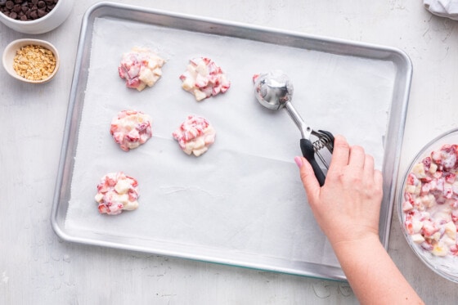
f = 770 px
Q: Compute the depth of the stainless steel scoop at pixel <281, 98> in camera coordinates. In m, please.
A: 1.040 m
Q: Tell me if the parchment paper at pixel <240, 153> is nearer to the camera than 0.44 m.
A: No
Q: How far from the camera would you say the white yogurt mixture at pixel <204, 78> is? In m, please.
A: 1.046 m
Q: Can you tell how far pixel <131, 102> is from the camera? In m, please.
A: 1.058 m
